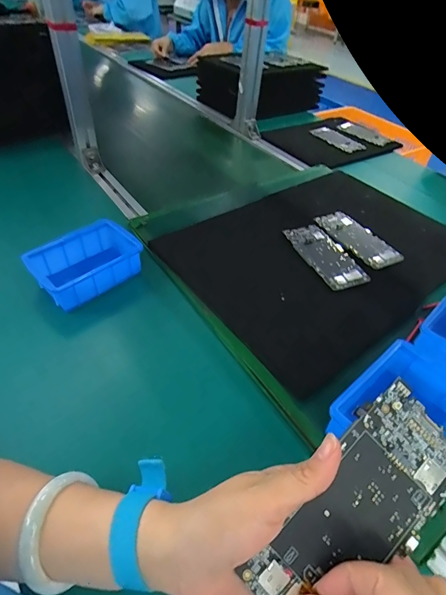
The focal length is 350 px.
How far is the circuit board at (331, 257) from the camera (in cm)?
58.2
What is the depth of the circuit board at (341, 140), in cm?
97.8
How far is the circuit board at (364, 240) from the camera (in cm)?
61.9
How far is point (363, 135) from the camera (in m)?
1.001
